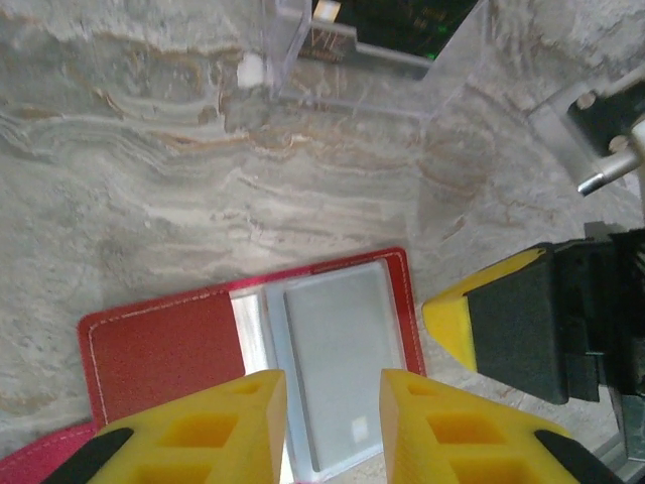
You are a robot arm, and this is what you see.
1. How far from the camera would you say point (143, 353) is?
Estimated at 6.0 inches.
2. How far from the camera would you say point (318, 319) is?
Estimated at 7.4 inches.
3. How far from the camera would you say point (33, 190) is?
Estimated at 5.8 inches.
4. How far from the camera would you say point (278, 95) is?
Estimated at 7.8 inches.
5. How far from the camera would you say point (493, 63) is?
Estimated at 11.0 inches.
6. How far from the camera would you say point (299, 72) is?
Estimated at 8.0 inches.
